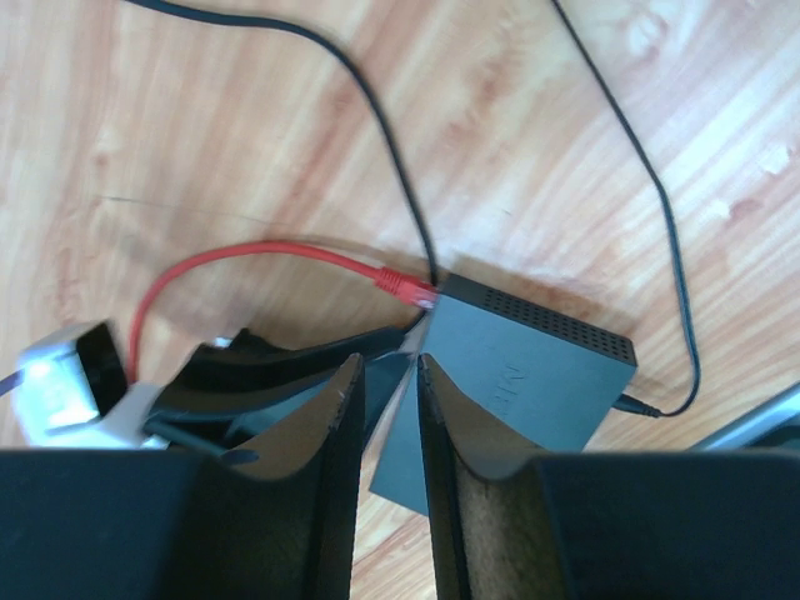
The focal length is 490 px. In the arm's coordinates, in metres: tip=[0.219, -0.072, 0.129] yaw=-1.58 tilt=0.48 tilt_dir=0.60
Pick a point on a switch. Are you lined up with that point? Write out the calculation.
Switch: pixel (538, 376)
Where the gripper would land: (458, 239)
Error right in the image: about 0.048 m
Error up in the image: about -0.060 m
Image right, in the arm's axes = (cos(yaw), sin(yaw)) = (cos(-1.58), sin(-1.58)) = (-0.009, -1.000)
Image up, in the arm's axes = (-sin(yaw), cos(yaw)) = (1.000, -0.009)
Move = error right * image right + error up * image up = 0.048 * (-0.009, -1.000) + (-0.060) * (1.000, -0.009) = (-0.060, -0.047) m
Target = tip + move = (0.219, -0.072) + (-0.060, -0.047) = (0.159, -0.119) m
Length of the move = sqrt((-0.060)^2 + (-0.047)^2) = 0.076 m
Lined up (within 0.02 m)? 0.076 >= 0.02, so no
